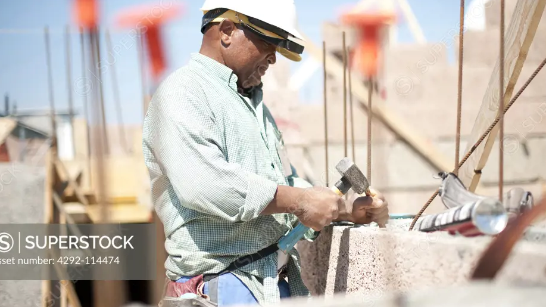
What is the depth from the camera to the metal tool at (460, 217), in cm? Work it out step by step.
Opposite edges: (416, 220), (508, 217)
True size across the line of sight ≈ 30.7 cm
Size in the image = √((508 - 416)² + (220 - 217)²) = 92 px
Focal length ≈ 550 px
Depth = focal length × true size / size in the image = 550 × 30.7 / 92 = 183.5 cm
